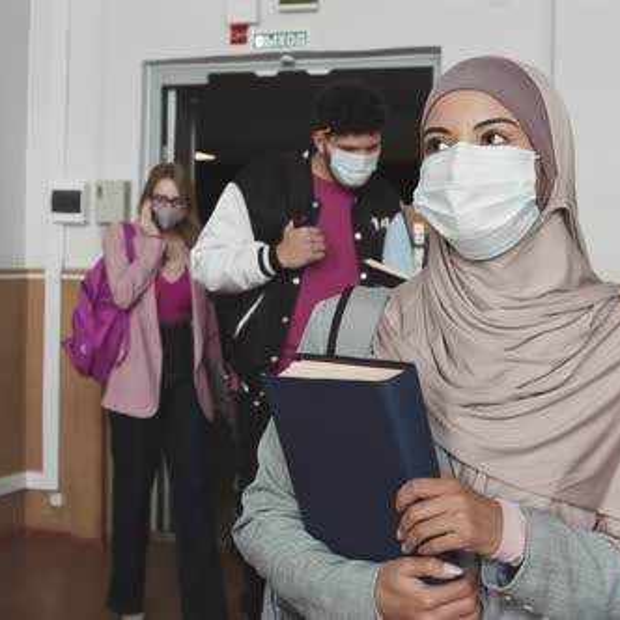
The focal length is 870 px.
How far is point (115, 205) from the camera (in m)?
3.879
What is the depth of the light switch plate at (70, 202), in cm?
393.6
